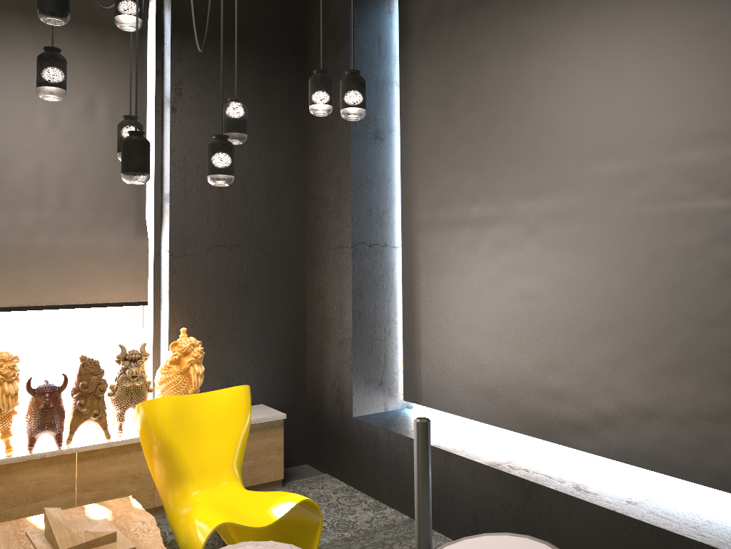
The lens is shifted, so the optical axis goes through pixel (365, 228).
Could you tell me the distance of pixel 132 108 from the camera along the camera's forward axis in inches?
182

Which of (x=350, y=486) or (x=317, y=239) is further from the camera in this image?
(x=317, y=239)

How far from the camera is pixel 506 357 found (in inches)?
153

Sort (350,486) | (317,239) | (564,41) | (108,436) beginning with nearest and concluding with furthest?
1. (564,41)
2. (108,436)
3. (350,486)
4. (317,239)

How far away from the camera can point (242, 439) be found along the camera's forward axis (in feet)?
11.7

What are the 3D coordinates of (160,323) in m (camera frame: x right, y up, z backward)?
(-1.50, -0.69, -4.63)

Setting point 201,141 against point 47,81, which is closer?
point 47,81

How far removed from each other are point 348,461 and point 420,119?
2520mm

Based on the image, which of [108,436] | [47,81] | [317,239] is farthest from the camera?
[317,239]

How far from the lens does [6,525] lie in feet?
10.3

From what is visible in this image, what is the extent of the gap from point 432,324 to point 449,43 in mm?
1961

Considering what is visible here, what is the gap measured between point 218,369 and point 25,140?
2060 mm

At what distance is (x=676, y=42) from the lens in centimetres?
302

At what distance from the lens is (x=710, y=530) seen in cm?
256

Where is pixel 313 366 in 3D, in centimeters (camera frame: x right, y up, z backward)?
(-41, -109, -499)

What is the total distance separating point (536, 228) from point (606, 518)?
157 centimetres

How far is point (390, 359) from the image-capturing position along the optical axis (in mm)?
4705

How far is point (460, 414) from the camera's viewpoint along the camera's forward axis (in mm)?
4199

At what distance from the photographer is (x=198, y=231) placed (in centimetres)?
463

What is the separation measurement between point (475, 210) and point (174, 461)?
2.33 meters

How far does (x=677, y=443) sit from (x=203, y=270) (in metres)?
3.22

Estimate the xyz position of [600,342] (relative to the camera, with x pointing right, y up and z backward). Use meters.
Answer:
(1.24, -0.60, -3.33)
